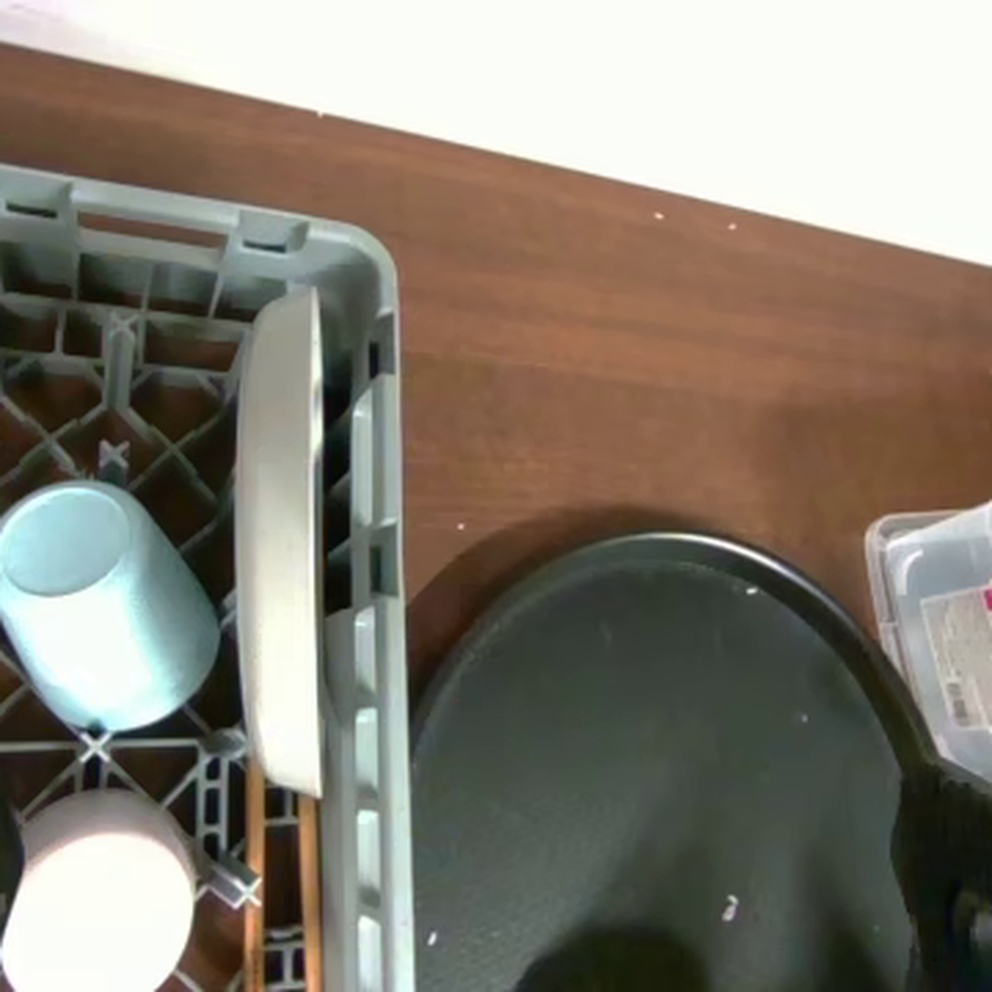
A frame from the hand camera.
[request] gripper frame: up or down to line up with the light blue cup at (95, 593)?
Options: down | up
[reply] down
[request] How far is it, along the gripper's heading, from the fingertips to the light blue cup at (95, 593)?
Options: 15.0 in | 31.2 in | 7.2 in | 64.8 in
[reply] 7.2 in
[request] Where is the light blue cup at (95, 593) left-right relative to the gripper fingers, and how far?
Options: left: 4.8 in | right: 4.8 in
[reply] left: 4.8 in
